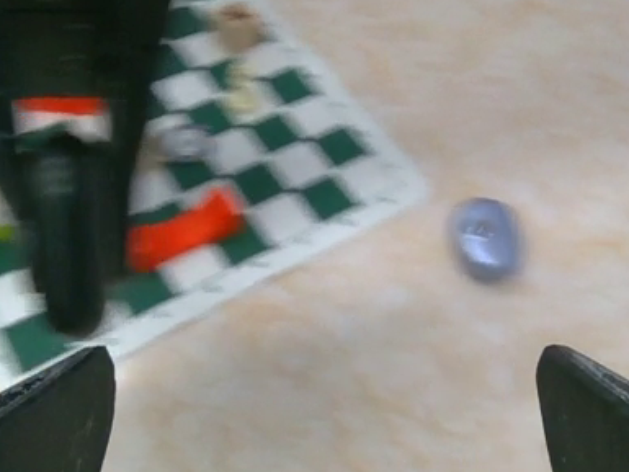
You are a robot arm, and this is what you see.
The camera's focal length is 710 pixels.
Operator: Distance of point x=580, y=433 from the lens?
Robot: 12.0 centimetres
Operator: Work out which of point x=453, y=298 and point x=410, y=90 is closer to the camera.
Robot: point x=453, y=298
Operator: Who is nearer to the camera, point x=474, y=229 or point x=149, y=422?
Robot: point x=149, y=422
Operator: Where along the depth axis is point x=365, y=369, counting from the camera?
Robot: 45.5 centimetres
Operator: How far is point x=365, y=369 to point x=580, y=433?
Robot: 33.9 centimetres
